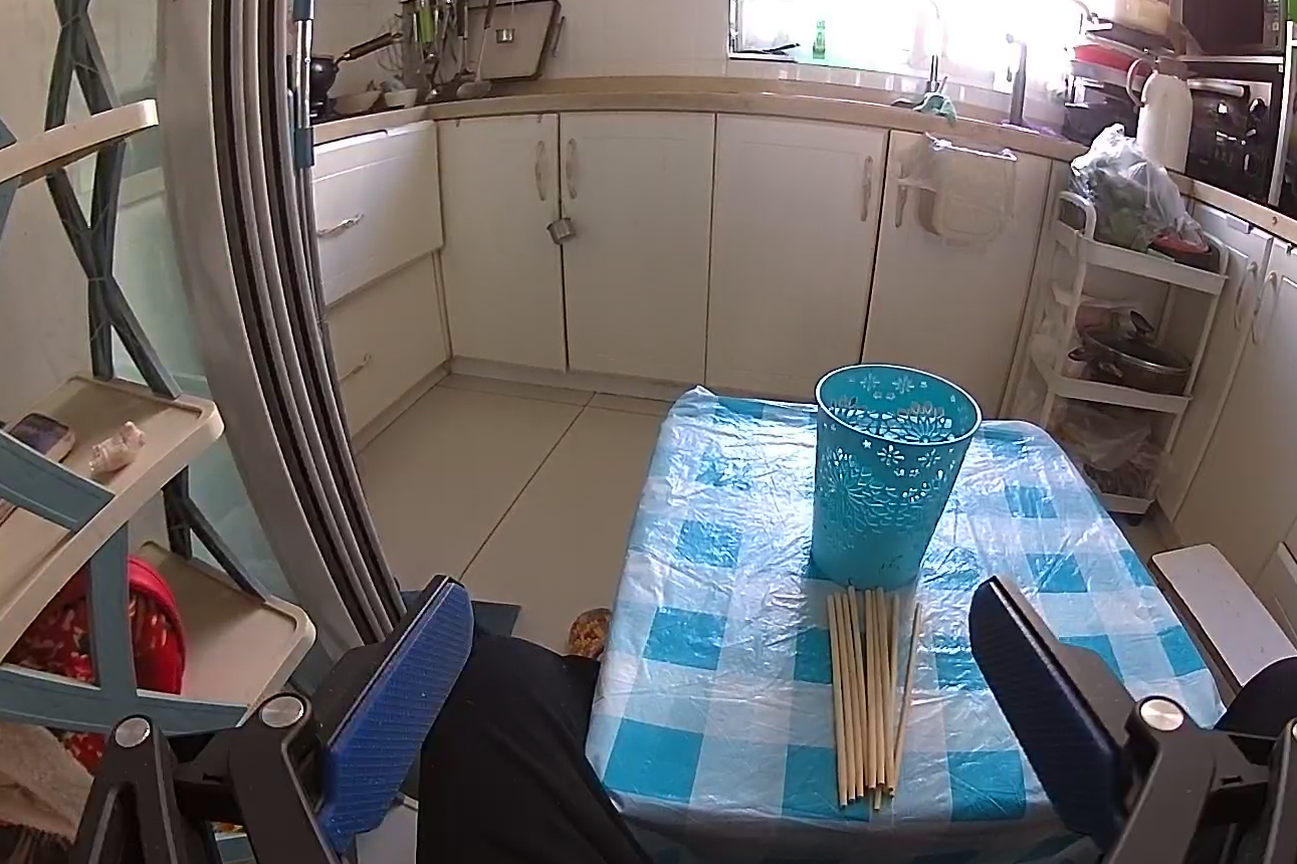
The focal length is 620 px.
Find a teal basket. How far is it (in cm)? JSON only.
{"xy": [919, 455], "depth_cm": 42.2}
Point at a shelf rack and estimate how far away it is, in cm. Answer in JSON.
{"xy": [1070, 215], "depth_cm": 105.4}
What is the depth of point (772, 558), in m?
0.537
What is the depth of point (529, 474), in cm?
133.7
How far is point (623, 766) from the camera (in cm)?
34.4
